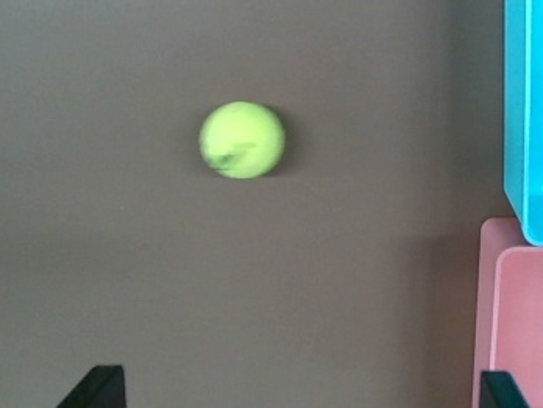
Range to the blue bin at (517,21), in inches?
18.4 in.
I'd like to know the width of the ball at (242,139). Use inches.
2.9 in.
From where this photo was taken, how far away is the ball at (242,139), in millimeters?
498 mm.
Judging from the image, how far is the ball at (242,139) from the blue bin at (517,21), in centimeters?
23.8 cm.
